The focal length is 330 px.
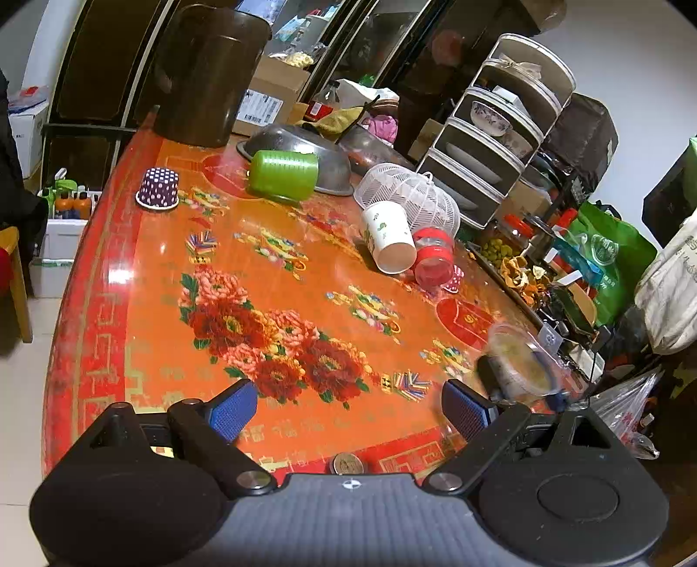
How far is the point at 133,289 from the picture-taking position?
19.7 centimetres

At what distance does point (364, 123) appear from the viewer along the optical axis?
0.744 metres

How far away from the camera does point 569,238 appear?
0.961m

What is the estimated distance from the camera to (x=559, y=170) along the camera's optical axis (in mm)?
934

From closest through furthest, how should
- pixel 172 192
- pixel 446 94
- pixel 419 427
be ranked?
pixel 419 427 < pixel 172 192 < pixel 446 94

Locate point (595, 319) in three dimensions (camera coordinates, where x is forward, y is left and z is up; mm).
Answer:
(818, -796, -36)

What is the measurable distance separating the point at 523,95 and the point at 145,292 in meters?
0.815

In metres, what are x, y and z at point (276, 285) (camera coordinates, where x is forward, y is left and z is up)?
(0.287, 0.064, 0.021)

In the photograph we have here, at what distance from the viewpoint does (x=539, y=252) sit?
72.5 centimetres

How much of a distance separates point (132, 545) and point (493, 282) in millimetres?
736

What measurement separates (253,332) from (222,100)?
1.497 ft

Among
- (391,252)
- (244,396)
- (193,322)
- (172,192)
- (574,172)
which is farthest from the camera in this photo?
(574,172)

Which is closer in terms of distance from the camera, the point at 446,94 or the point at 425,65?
the point at 425,65

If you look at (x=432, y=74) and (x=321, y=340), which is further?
(x=432, y=74)

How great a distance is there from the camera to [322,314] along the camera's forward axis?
28.8 cm

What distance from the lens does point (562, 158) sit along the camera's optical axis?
3.023 ft

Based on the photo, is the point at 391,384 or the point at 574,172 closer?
the point at 391,384

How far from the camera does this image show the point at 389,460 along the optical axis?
0.663 feet

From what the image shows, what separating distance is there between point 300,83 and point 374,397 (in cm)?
69.3

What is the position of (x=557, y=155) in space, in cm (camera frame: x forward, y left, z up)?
(93.5, -79.1, 57.8)

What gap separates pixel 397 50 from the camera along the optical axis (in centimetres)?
102.4

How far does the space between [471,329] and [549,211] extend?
36.04 inches

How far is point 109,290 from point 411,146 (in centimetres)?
158.7
